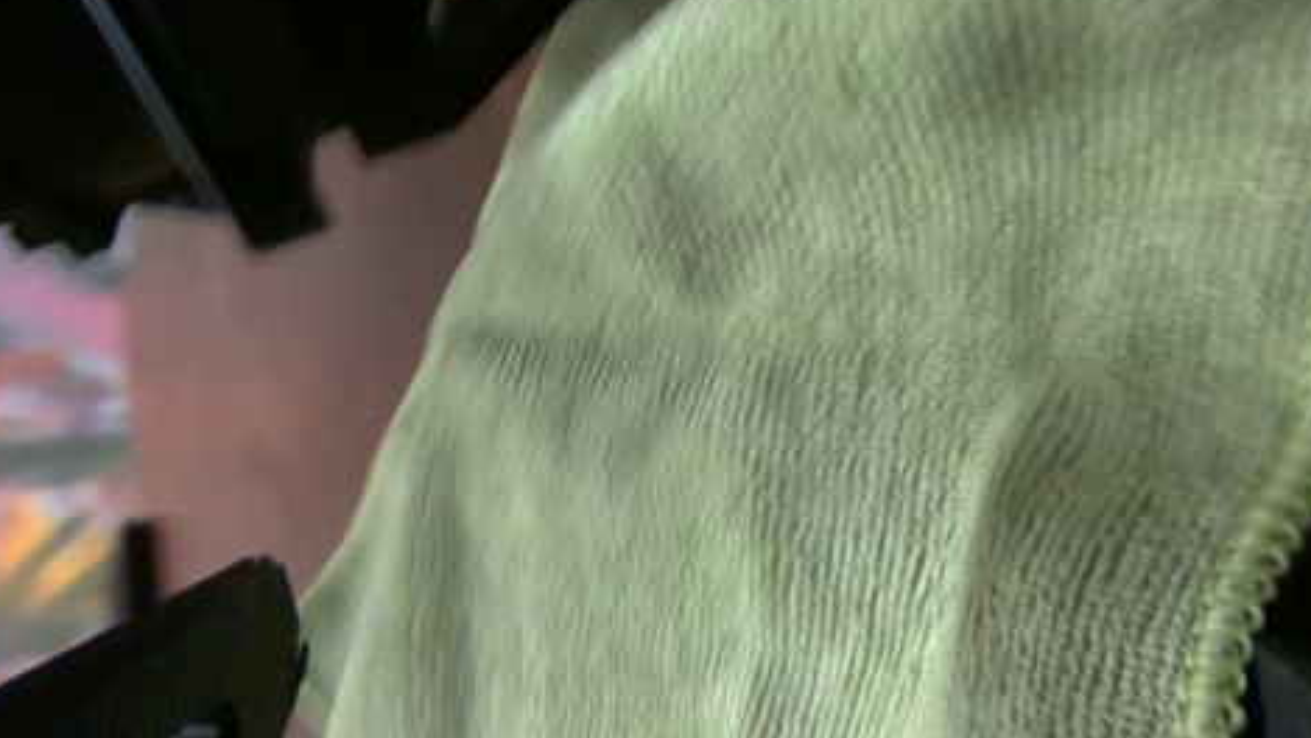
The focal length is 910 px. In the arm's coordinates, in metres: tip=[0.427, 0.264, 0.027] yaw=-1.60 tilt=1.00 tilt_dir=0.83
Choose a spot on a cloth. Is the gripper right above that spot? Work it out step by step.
Cloth: pixel (881, 420)
Going straight down, the gripper lands at: (918, 598)
Error right in the picture: about -0.006 m
Error up in the picture: about 0.023 m
Picture right, in the arm's axes = (cos(yaw), sin(yaw)) = (cos(-1.60), sin(-1.60)) = (-0.029, -1.000)
Picture up, in the arm's axes = (-sin(yaw), cos(yaw)) = (1.000, -0.029)
Move = error right * picture right + error up * picture up = -0.006 * (-0.029, -1.000) + 0.023 * (1.000, -0.029) = (0.023, 0.005) m
Target = tip + move = (0.427, 0.264) + (0.023, 0.005) = (0.450, 0.269) m
Length of the move = sqrt(0.023^2 + 0.005^2) = 0.024 m
Lined up (within 0.02 m)? 0.024 >= 0.02, so no
